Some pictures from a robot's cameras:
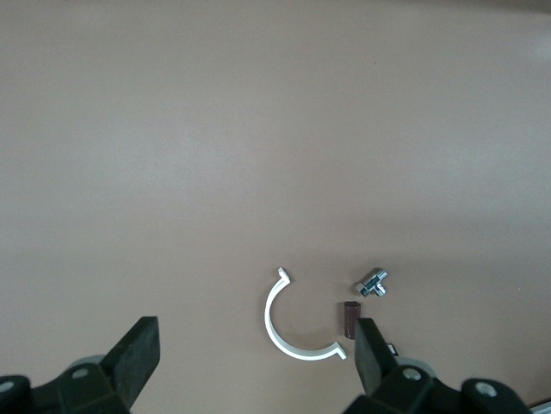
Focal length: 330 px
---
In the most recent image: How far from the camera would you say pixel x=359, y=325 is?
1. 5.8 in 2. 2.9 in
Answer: 1
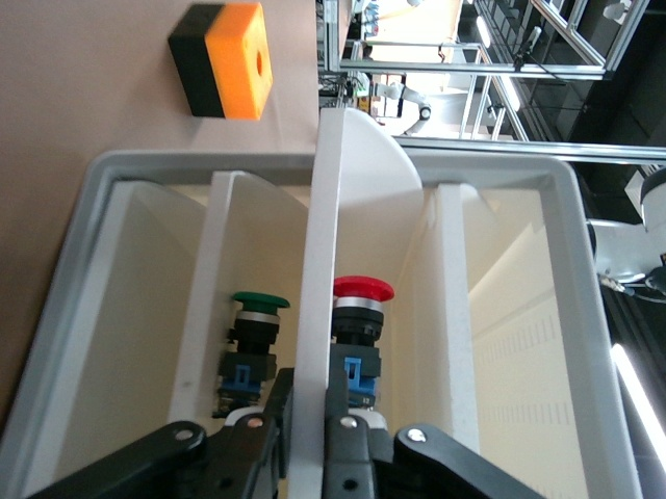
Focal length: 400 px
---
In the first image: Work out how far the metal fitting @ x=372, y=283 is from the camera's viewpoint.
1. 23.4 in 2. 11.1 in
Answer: 1
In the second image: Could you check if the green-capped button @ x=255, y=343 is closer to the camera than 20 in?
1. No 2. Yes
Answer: 2
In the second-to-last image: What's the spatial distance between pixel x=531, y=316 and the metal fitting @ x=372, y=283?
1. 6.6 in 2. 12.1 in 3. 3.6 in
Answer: 2
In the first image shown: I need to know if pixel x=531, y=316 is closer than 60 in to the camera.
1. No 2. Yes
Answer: 2
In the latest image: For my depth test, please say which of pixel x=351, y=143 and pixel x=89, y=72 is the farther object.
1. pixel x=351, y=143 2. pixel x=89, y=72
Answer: 2
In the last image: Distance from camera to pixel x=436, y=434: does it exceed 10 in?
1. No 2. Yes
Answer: 1
